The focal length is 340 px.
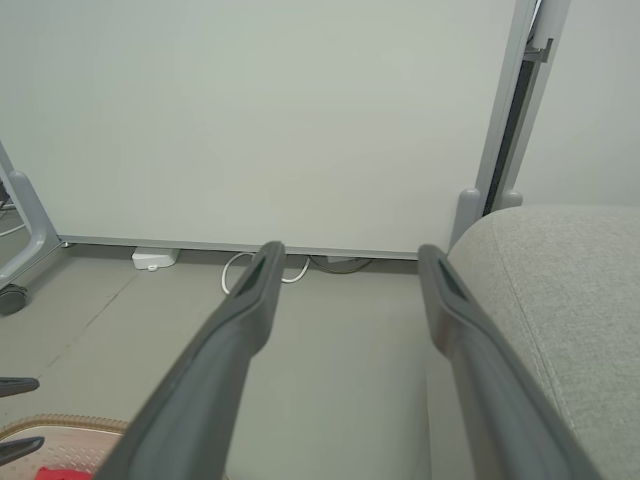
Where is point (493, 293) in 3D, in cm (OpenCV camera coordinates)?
(15.3, 4.8, 28.4)

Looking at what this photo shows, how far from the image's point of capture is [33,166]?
2.460 ft

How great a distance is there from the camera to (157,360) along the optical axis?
635 mm

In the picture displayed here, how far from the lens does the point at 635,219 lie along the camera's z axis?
0.306 meters

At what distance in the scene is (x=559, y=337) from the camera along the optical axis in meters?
0.213

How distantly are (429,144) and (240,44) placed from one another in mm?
359

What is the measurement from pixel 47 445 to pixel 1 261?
746 millimetres

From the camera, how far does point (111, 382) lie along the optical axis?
23.77 inches

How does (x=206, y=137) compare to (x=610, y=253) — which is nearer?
(x=610, y=253)

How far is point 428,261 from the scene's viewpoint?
0.093m

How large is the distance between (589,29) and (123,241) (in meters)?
0.998

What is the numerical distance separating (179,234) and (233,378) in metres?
0.786

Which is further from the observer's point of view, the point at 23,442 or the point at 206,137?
the point at 206,137

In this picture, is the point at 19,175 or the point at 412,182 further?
the point at 19,175

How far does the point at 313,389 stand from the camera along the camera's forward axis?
1.871 feet

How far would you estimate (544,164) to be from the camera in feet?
1.895

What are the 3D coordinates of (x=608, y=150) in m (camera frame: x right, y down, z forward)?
(0.515, -0.160, 0.541)
